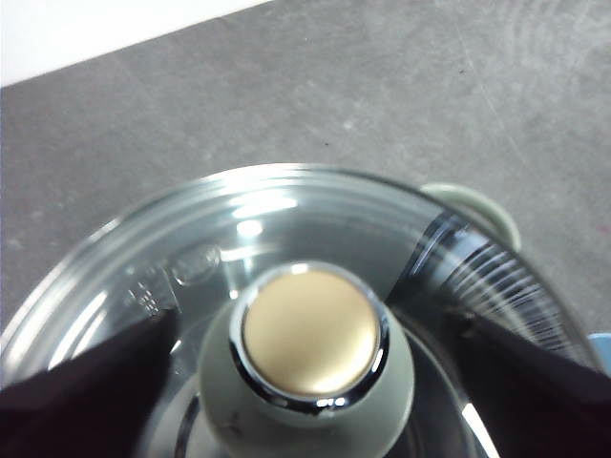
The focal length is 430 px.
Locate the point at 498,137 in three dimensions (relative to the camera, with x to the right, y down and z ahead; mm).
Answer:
(201, -99, 471)

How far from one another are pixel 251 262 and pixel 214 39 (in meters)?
0.435

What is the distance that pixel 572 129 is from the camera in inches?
19.04

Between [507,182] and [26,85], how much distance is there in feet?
1.752

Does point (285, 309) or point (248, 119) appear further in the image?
point (248, 119)

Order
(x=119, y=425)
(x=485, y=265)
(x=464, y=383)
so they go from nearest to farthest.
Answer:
1. (x=119, y=425)
2. (x=464, y=383)
3. (x=485, y=265)

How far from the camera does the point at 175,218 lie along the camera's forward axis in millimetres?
220

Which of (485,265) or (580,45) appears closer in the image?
(485,265)

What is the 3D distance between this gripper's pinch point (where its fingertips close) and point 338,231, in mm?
111

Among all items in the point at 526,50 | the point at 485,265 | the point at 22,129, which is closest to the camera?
the point at 485,265

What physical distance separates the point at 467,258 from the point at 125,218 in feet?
0.571

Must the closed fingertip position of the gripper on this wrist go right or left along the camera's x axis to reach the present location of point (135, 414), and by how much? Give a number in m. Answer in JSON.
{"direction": "left", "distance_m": 0.042}

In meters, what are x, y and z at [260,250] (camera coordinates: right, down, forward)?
(-0.028, 0.011, 0.233)

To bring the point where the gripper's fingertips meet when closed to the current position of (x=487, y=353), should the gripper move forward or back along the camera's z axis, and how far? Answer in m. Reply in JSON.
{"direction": "back", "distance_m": 0.026}

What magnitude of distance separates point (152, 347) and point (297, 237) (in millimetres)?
134

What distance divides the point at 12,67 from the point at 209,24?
0.241m

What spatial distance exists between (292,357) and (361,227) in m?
0.128

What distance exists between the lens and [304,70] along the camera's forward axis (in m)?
0.532

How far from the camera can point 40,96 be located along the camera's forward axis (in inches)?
18.96

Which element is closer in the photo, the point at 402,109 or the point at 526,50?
the point at 402,109

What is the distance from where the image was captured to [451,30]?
602 millimetres

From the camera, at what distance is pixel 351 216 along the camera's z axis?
23.8 cm

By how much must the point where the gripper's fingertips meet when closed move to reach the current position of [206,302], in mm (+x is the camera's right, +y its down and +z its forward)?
(-55, 11, 91)

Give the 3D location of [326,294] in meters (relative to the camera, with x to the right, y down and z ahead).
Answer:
(0.004, 0.020, 0.131)

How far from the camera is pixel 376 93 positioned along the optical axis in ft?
1.672

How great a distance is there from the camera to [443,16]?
624mm

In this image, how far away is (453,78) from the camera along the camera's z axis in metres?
0.533
